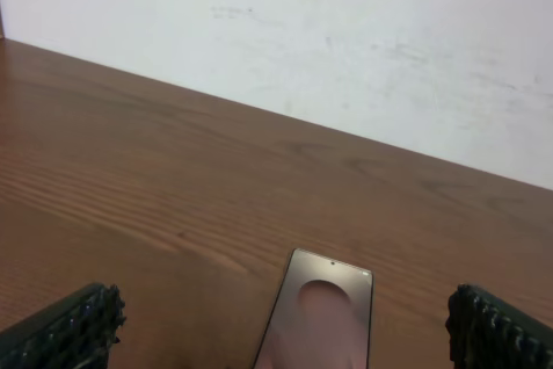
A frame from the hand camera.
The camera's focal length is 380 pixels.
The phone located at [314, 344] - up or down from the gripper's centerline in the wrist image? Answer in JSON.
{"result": "down"}
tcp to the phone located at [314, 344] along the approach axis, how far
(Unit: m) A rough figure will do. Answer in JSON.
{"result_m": 0.12}
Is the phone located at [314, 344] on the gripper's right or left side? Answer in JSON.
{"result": "right"}
